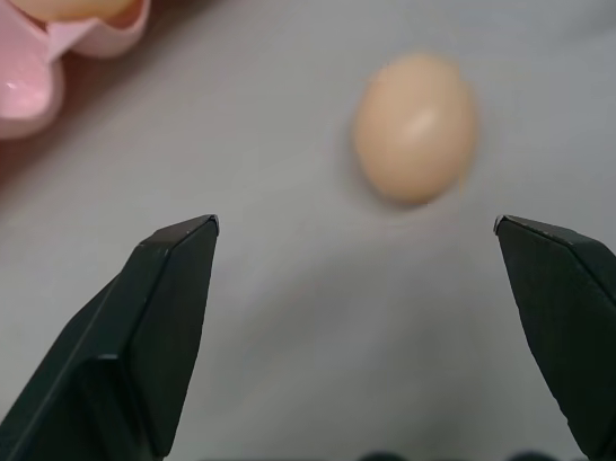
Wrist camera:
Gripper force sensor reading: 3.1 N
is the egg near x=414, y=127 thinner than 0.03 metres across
no
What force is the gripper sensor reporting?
The gripper force sensor reports 3.1 N.
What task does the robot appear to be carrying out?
Picking up an egg
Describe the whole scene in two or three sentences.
Two dark gripper fingers reach in from the lower left and right over a pale grey surface. A light brown egg lies on the surface beyond them, slightly out of focus. At the top left corner, part of a pink holder is visible with another egg-like object in it.
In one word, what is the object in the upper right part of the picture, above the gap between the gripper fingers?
Egg
